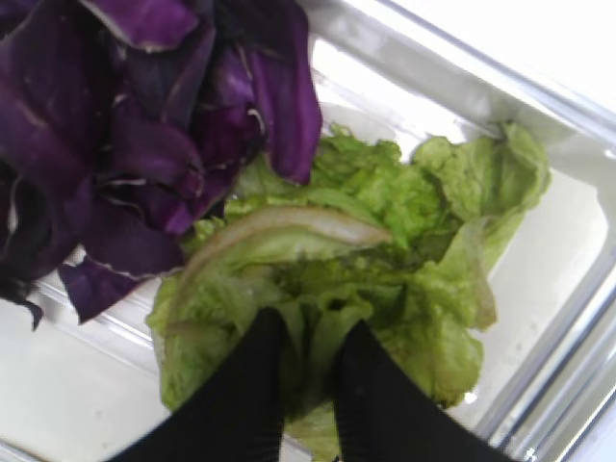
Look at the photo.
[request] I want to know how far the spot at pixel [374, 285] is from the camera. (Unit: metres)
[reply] 0.120 metres
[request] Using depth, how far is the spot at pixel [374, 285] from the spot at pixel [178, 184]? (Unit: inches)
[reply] 2.2 inches
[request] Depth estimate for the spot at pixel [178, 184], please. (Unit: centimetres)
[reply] 11.0 centimetres
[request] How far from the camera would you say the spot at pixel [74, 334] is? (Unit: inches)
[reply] 6.3 inches
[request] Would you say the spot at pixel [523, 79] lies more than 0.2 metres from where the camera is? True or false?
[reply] false
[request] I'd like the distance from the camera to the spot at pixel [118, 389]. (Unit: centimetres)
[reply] 16.3 centimetres
